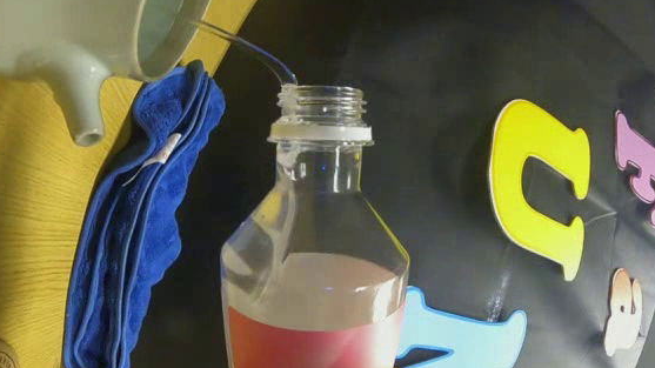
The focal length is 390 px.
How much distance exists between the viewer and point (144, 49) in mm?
136

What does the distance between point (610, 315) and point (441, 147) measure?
716 millimetres

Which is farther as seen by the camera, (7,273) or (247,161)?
(247,161)

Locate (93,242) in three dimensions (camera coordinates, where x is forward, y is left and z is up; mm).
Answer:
(264, 192, -52)

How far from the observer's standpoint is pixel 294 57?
57.3 cm

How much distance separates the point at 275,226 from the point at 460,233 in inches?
20.89

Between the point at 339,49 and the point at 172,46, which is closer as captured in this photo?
the point at 172,46

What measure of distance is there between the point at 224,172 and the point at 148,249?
0.689 feet

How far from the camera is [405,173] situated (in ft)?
1.84

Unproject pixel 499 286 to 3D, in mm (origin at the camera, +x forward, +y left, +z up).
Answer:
(589, -302, -196)

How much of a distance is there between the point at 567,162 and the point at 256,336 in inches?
31.92

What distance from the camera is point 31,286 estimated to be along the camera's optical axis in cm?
20.0

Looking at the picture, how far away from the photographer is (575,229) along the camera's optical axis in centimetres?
67.3

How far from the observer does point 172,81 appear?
1.158 ft

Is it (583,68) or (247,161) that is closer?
(247,161)

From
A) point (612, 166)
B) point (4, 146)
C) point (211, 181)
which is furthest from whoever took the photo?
point (612, 166)

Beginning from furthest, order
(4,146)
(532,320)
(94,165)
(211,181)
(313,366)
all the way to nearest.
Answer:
(532,320)
(211,181)
(94,165)
(4,146)
(313,366)

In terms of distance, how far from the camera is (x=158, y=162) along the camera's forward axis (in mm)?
292

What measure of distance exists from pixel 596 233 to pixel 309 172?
88.0 centimetres

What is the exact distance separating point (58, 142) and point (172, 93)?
162mm

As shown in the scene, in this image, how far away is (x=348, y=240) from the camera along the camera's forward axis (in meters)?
0.10

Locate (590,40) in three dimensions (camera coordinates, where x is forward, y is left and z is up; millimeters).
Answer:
(810, -751, 479)

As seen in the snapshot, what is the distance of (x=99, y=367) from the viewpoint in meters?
0.25
